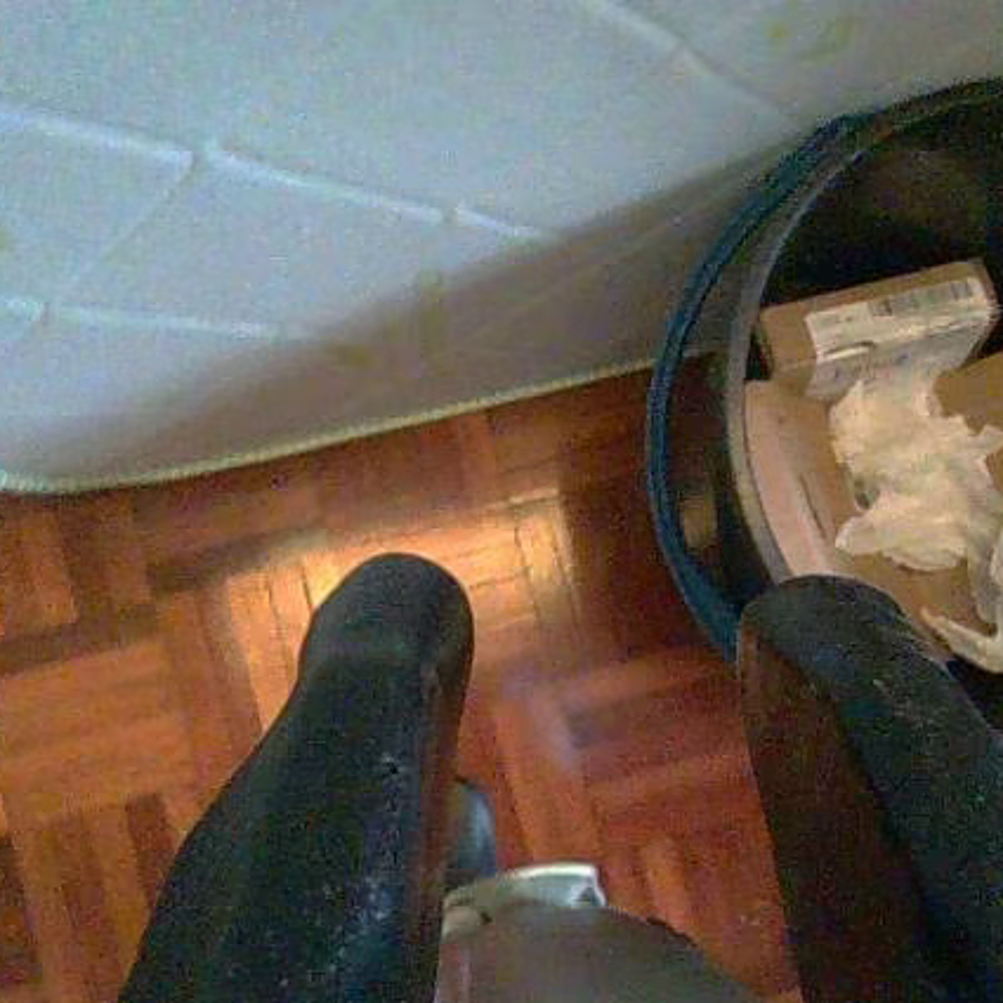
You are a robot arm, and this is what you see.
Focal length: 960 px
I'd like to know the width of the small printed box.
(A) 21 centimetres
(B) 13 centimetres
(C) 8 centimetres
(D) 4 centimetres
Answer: D
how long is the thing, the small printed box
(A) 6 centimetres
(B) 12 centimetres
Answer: B
